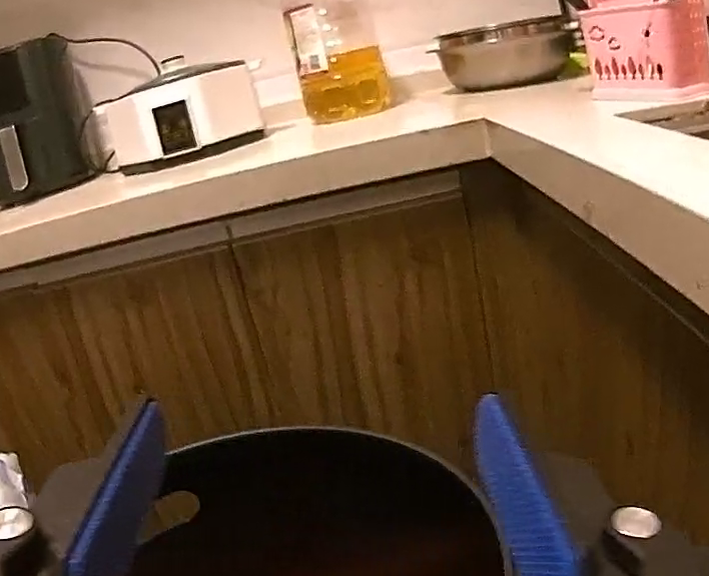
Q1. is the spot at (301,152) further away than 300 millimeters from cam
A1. Yes.

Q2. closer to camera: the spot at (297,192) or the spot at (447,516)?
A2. The spot at (447,516).

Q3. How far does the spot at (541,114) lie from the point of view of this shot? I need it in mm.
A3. 629 millimeters.

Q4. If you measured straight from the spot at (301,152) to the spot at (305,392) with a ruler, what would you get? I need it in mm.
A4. 323 millimeters.

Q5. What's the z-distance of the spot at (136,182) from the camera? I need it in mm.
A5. 844 millimeters.

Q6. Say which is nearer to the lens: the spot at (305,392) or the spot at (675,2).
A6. The spot at (675,2).

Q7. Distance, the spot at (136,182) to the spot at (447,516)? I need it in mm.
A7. 726 millimeters.

